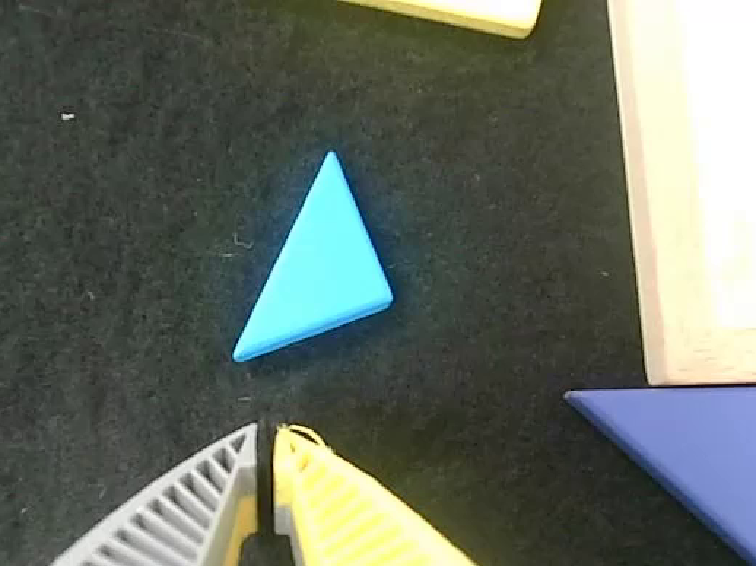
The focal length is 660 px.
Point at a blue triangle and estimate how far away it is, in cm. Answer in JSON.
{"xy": [318, 270], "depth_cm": 13.2}
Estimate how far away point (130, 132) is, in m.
0.145
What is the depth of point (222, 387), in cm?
13.7
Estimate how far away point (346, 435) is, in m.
0.135
